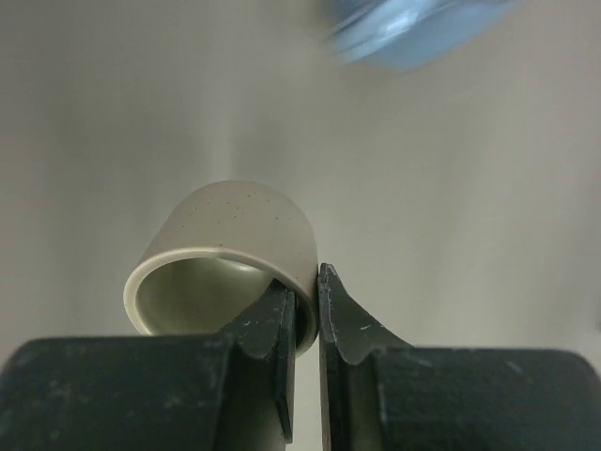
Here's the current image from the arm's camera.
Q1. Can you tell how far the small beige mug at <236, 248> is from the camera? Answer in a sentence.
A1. In this image, the depth of the small beige mug at <236, 248> is roughly 104 mm.

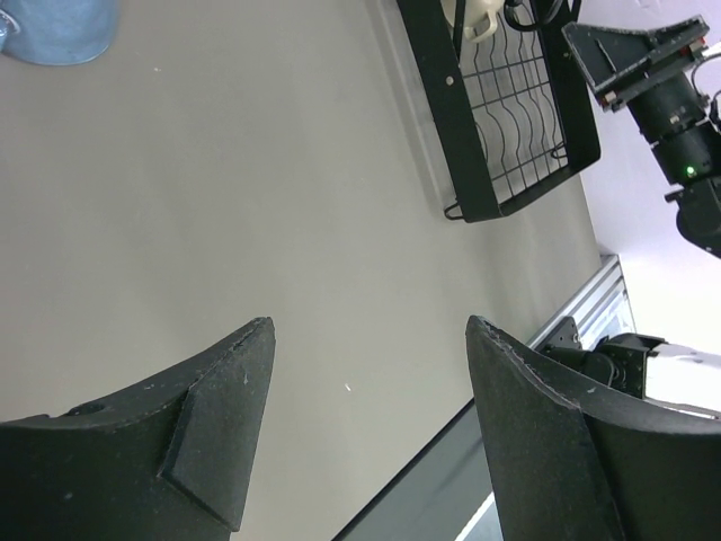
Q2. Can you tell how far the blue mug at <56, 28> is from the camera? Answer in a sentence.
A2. In this image, the depth of the blue mug at <56, 28> is roughly 251 mm.

